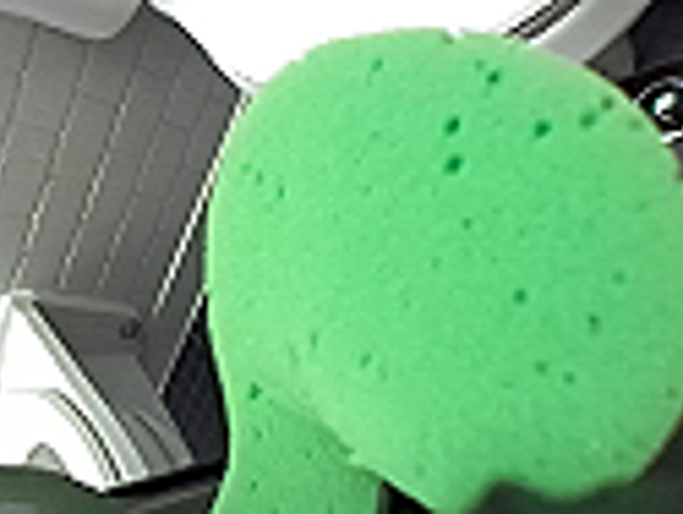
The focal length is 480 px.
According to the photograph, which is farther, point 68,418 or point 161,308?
point 161,308

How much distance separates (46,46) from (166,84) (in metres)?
0.235

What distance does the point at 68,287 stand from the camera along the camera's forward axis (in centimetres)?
112.8

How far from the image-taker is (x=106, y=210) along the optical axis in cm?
111.7

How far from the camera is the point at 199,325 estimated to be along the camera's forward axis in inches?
48.19

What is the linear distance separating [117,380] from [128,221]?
371 mm

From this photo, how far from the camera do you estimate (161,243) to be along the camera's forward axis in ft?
4.054

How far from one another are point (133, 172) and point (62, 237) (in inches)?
8.40

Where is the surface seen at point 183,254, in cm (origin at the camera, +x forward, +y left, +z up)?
(126.1, 41.4, 0.7)

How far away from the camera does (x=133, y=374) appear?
1.105 m

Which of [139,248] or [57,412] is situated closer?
[57,412]

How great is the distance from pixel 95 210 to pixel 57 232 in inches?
3.60

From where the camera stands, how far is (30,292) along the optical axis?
1061 millimetres

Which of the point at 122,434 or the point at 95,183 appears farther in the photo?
the point at 95,183

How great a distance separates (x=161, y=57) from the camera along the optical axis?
104.1cm

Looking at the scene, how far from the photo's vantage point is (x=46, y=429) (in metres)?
0.836

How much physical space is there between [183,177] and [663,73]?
1.041m

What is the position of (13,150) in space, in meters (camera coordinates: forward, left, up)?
(0.930, 0.630, 0.205)

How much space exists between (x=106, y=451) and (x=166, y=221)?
59.8 cm

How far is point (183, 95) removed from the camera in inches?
43.56

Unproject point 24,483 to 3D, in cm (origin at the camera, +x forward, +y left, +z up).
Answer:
(14.0, 9.3, -6.6)
